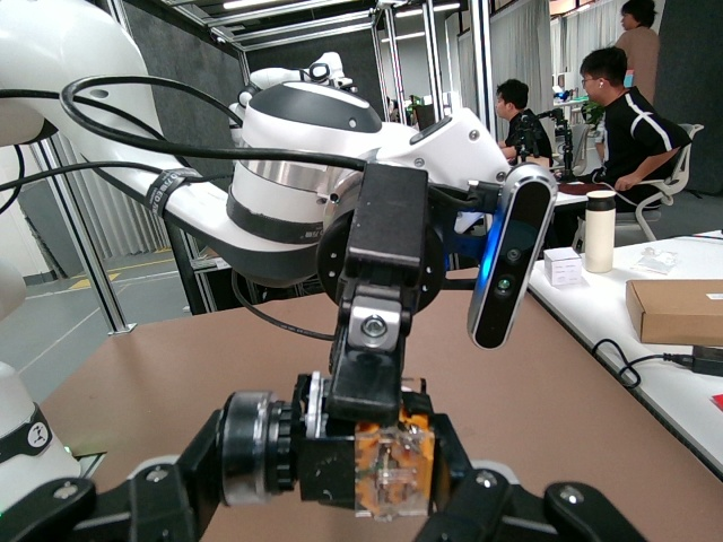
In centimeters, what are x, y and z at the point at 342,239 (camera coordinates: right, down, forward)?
(-1.1, -1.6, 21.7)

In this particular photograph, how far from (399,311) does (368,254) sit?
0.022 meters

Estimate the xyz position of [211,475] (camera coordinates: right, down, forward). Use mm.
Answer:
(-45, 60, 129)

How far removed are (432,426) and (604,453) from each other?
61.8 centimetres

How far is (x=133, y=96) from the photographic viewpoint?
0.357 meters

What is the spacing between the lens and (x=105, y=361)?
113.6 cm

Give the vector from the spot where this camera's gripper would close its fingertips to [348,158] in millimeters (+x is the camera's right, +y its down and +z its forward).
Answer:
(2, -122, 73)

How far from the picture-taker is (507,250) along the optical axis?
21.6 centimetres

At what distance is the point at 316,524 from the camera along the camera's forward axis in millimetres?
583

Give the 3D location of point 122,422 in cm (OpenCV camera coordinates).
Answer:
(-48.6, 30.2, 87.1)

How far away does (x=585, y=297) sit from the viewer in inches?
41.70

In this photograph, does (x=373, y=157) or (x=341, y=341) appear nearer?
(x=341, y=341)

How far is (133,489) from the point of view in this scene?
0.107 meters

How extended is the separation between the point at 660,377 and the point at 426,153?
2.432ft

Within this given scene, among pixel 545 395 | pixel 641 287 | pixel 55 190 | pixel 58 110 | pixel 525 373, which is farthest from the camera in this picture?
pixel 55 190

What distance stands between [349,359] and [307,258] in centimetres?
21.2

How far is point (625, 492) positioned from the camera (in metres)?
0.557

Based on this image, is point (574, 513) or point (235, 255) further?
point (235, 255)

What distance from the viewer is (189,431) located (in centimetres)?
81.1

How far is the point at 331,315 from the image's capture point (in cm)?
118.1

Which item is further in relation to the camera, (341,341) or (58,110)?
(58,110)

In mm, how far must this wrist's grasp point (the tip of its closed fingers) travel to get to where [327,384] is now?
30

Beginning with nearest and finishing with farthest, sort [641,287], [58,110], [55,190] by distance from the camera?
[58,110] → [641,287] → [55,190]

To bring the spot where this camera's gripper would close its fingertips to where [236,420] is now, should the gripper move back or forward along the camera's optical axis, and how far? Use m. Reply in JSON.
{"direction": "back", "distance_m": 0.032}

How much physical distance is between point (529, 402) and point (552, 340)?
0.702 ft

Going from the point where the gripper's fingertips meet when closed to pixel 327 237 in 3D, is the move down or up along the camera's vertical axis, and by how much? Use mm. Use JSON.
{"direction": "up", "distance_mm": 78}

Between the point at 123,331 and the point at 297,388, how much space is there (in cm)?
135.9
